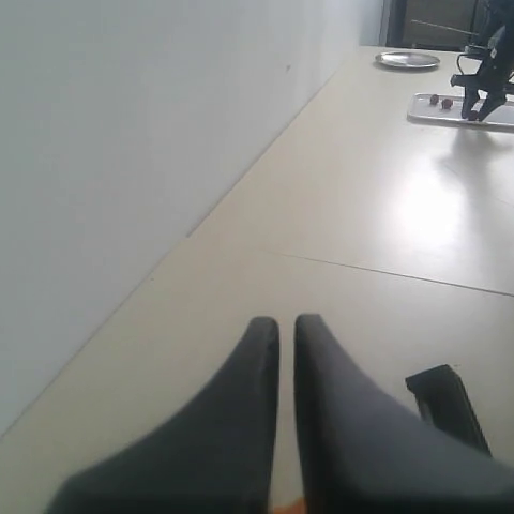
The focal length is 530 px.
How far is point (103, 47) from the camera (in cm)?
46.1
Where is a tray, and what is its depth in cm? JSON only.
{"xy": [511, 117], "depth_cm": 112.2}
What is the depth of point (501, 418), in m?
0.467
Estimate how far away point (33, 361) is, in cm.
46.0
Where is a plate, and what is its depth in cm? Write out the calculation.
Position in the image: (394, 59)
Opposite edges: (376, 60), (439, 60)
Apparent span = 439 - 376 = 63 px
Physical span: about 18.3 cm
Depth = focal length * physical span / apparent span = 530 * 18.3 / 63 = 154.0 cm
